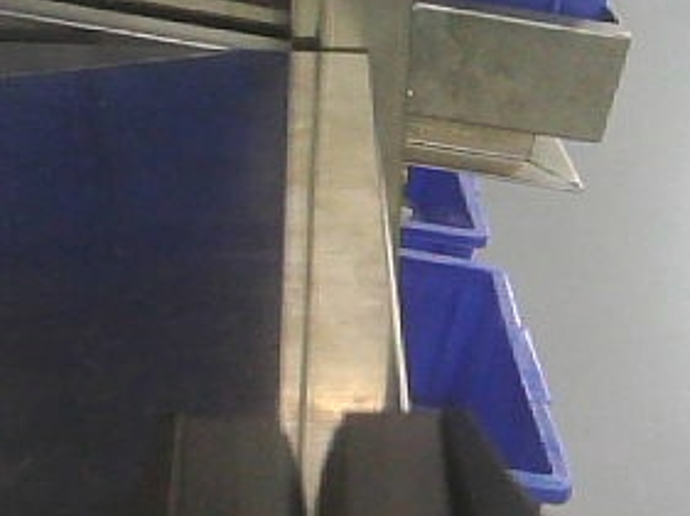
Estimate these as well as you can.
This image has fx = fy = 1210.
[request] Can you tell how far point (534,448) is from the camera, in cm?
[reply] 106.8 cm.
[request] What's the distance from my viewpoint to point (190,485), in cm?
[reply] 10.1 cm.
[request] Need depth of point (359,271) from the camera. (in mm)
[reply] 435 mm.
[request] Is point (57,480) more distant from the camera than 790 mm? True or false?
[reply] False.
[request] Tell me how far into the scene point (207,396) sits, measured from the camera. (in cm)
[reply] 36.6 cm.
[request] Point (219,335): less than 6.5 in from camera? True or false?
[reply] False.
